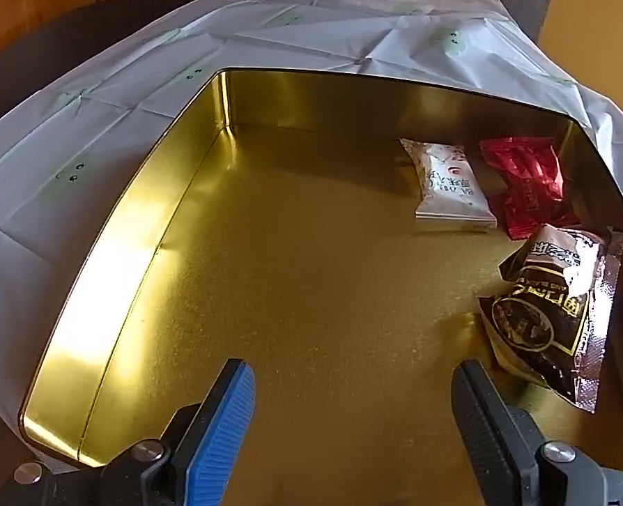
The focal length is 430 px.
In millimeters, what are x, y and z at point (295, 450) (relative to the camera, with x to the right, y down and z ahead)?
(-9, 86, 173)

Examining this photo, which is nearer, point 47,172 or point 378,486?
point 378,486

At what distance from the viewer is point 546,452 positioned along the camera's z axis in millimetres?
68

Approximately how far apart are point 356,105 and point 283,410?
0.715 feet

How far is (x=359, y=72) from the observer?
1.274 ft

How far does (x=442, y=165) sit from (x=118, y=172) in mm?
235

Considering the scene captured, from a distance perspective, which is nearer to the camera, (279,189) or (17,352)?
(17,352)

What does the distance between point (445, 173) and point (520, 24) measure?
0.799 meters

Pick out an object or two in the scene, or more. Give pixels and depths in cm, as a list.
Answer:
- gold tin (291, 267): 23.7 cm

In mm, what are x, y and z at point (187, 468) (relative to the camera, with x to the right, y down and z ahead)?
(-25, 42, 74)

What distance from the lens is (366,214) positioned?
10.37 inches

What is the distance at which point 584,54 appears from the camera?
0.750 m

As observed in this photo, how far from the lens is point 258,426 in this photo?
18.0cm

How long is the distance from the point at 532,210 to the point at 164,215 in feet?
0.749

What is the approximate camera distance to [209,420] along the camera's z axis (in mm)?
90

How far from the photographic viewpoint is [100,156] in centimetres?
31.1

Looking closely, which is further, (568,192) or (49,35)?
(49,35)

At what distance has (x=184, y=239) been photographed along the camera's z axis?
9.84 inches
